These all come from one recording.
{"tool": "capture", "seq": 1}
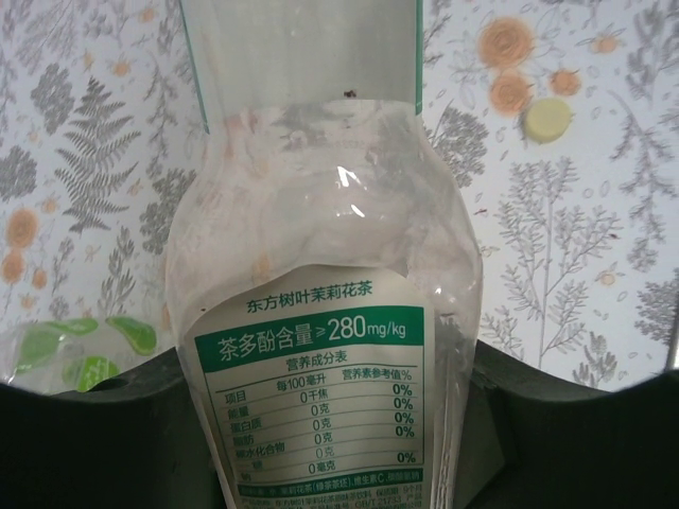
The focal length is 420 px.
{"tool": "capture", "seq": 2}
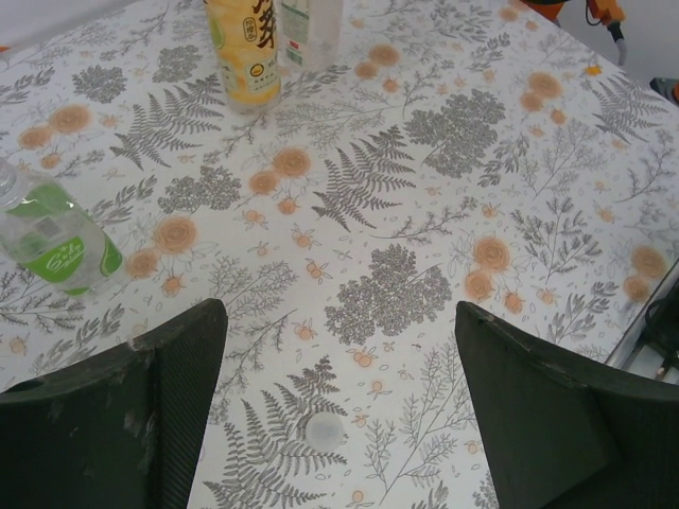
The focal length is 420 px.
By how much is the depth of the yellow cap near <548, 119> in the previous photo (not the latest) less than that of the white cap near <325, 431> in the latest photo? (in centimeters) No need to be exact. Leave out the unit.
5
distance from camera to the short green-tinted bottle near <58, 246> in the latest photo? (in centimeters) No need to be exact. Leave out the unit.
30
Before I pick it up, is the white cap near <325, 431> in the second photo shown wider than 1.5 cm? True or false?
True.
